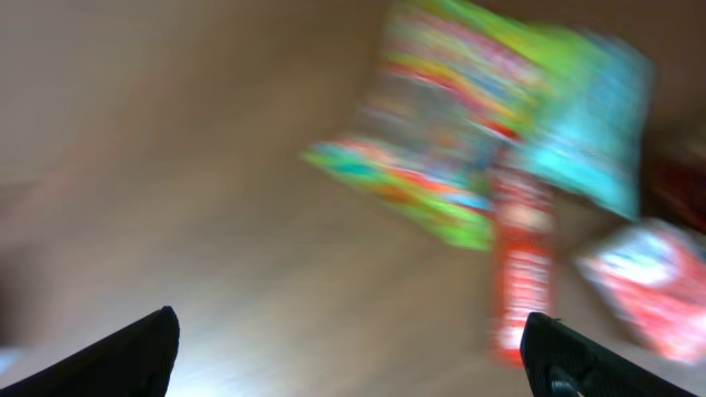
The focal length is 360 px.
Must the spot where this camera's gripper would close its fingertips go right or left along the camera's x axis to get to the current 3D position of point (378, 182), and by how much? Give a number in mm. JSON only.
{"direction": "right", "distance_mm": 23}

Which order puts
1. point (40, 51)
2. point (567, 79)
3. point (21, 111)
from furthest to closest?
point (21, 111) → point (40, 51) → point (567, 79)

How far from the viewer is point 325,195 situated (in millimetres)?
287

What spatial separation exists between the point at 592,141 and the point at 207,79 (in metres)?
0.32

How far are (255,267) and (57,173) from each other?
235 millimetres

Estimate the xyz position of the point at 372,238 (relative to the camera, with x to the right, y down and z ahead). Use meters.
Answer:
(0.017, 0.032, 0.272)

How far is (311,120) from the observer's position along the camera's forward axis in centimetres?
30.2

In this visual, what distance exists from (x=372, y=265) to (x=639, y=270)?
0.576 feet

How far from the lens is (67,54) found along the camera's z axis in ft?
1.13

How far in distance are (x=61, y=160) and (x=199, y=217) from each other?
17.2 cm

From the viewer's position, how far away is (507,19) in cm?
27.8

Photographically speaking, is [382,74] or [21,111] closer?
[382,74]

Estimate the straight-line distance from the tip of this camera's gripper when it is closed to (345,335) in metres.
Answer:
0.18

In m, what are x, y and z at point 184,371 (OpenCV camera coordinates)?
(-0.132, 0.139, 0.284)

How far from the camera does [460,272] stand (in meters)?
0.25

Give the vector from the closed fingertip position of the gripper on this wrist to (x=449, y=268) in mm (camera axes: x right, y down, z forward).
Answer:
(72, 16, 162)

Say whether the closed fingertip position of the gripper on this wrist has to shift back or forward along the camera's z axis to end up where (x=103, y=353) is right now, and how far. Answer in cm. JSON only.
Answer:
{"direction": "back", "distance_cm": 2.7}

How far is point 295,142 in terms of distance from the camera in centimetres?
30.2

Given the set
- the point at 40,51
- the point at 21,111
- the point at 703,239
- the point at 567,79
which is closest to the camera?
the point at 703,239

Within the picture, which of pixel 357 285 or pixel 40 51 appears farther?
pixel 40 51

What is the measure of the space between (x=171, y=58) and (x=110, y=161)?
11.5 centimetres

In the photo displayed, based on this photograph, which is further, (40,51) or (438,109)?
(40,51)

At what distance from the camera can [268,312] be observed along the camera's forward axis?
0.914 feet

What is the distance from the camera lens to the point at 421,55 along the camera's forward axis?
29.1 cm

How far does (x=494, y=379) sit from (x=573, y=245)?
0.10 meters

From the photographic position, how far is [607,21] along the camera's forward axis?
0.27 m

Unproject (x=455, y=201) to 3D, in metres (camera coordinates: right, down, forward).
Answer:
(0.078, 0.003, 0.264)
